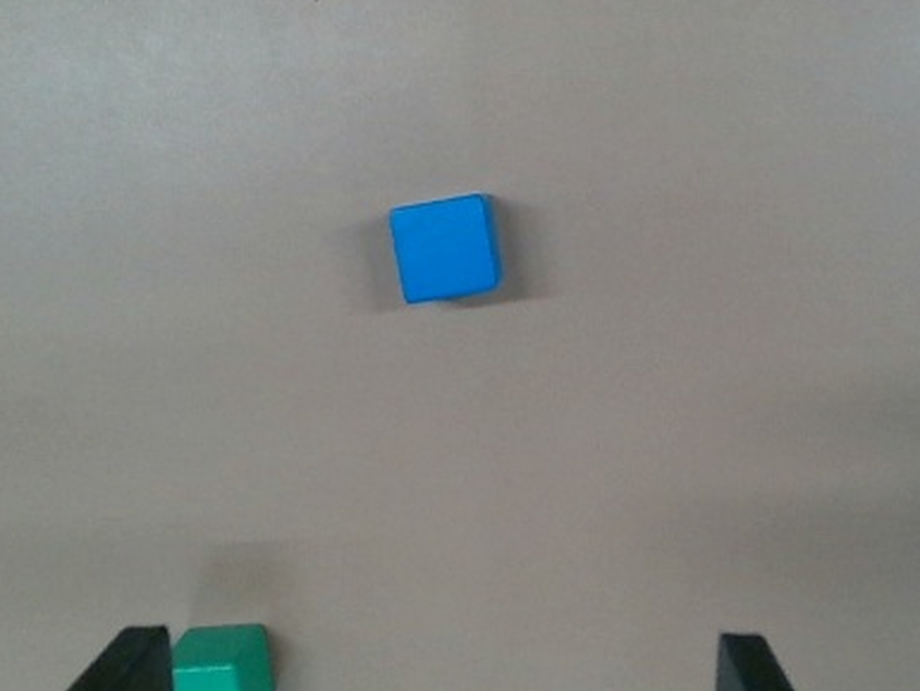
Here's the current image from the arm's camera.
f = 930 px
Input: Ranking the objects by how close they appear to the image's bottom edge, closest first, does the blue block near (443,237) rank above the green cube near (225,675)?
Output: no
Input: Rotate the picture 90 degrees clockwise. Does the green cube near (225,675) end up above or below the blue block near (443,237)?
Output: above
Input: Which is safer from a crop that removes the bottom part of the photo, the green cube near (225,675) or the blue block near (443,237)?
Output: the blue block
